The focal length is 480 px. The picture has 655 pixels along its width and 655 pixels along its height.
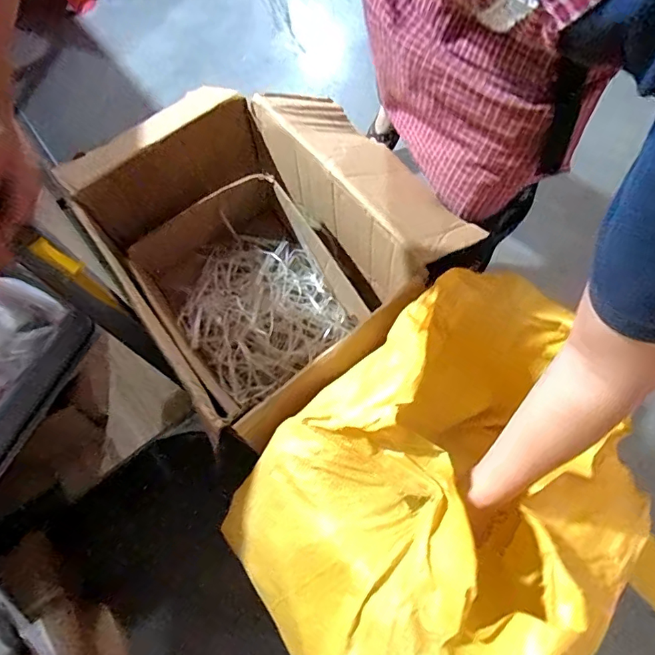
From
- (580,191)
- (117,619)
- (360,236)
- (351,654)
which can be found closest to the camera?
(351,654)

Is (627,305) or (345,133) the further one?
(345,133)

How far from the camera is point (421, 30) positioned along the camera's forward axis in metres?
0.573

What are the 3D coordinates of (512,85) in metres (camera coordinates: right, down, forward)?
(0.214, -0.279, 0.553)

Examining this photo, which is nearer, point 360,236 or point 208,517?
point 360,236

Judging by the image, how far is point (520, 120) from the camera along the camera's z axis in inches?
22.52

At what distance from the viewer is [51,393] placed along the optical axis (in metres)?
0.869

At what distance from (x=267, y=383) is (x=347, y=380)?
240mm

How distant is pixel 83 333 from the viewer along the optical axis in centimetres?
88.7

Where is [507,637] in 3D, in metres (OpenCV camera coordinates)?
(0.143, 0.247, 0.377)

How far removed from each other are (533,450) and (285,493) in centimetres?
25.3

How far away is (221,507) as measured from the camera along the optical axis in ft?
3.462

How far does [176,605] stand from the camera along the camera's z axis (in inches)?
37.83

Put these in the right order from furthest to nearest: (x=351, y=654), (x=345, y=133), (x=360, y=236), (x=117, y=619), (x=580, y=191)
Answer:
(x=580, y=191) > (x=117, y=619) > (x=345, y=133) > (x=360, y=236) > (x=351, y=654)

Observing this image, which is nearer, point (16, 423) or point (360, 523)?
point (360, 523)

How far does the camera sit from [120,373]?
97.8 centimetres

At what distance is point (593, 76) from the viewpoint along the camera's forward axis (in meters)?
0.518

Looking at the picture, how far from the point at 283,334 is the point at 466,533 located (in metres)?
0.429

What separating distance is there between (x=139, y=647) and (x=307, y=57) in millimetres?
1713

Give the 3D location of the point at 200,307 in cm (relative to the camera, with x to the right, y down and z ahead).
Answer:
(-19.9, -3.1, 77.2)

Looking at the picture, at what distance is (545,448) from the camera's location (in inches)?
17.16

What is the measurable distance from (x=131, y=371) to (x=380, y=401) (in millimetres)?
654

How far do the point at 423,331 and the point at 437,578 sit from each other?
24.9cm
